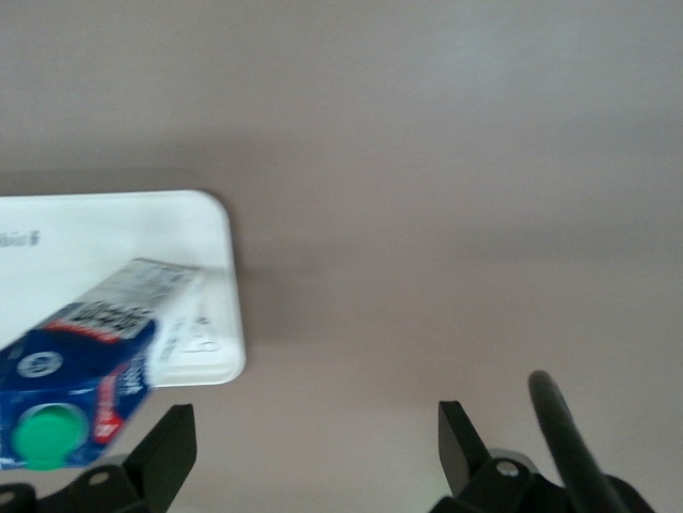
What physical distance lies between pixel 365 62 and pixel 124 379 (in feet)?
1.05

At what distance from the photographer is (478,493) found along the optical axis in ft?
0.31

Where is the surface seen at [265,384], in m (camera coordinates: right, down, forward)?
(-0.092, 0.147, 0.481)

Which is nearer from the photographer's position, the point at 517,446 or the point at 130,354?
the point at 130,354

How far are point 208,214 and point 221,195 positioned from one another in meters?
0.02

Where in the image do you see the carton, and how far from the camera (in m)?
(74, 385), 0.241 m

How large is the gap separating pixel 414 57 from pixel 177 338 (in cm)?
33.2

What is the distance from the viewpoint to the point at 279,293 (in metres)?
0.44

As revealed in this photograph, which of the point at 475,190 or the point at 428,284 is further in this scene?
the point at 428,284

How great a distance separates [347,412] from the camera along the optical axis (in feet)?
1.64

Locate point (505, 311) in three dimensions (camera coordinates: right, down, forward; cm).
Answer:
(17.9, 5.9, 45.7)

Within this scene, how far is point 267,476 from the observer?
0.53m

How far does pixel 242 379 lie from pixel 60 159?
0.29 meters

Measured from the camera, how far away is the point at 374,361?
1.558 feet

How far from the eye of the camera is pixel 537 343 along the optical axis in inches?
18.65

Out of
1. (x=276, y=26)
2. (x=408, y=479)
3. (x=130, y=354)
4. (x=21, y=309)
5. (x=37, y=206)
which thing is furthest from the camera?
(x=408, y=479)

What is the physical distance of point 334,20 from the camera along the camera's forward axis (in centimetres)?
35.2

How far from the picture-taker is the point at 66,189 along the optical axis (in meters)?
0.39
